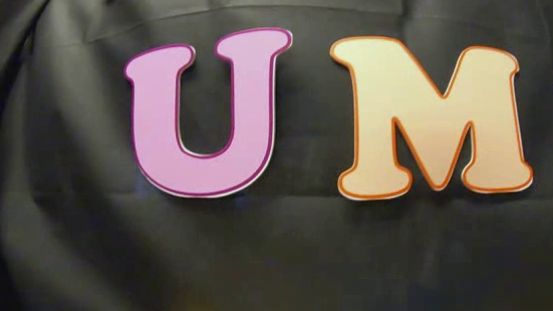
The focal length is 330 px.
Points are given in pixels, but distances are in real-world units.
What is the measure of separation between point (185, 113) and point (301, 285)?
37.9cm

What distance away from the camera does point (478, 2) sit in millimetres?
494

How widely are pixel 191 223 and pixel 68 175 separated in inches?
12.47

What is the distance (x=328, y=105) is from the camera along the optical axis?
0.489 m

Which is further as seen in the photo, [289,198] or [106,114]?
[106,114]

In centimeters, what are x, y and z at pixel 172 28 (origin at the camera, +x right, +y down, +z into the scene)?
(-21.9, -30.1, 59.1)

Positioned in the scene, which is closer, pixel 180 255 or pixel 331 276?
pixel 331 276

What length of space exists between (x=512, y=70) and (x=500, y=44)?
6.8cm

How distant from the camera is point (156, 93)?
54.4 cm

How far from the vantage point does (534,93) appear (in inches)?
17.01

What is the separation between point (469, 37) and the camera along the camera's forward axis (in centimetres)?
48.0

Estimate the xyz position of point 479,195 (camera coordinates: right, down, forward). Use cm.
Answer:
(31.6, 6.0, 42.8)

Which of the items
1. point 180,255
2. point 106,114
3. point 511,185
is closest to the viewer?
point 511,185

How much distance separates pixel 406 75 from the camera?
475mm

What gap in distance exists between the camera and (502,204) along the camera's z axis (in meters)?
0.419

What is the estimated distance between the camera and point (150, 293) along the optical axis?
0.528 meters

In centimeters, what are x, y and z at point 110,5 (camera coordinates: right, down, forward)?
(-44.0, -46.0, 66.7)

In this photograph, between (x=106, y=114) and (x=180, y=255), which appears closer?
(x=180, y=255)

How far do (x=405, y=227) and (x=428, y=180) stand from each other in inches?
3.53

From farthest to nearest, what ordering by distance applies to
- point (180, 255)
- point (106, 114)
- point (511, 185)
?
point (106, 114), point (180, 255), point (511, 185)

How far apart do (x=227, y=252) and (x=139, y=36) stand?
535mm

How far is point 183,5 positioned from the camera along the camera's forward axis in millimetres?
605

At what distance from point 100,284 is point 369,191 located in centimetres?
56.4
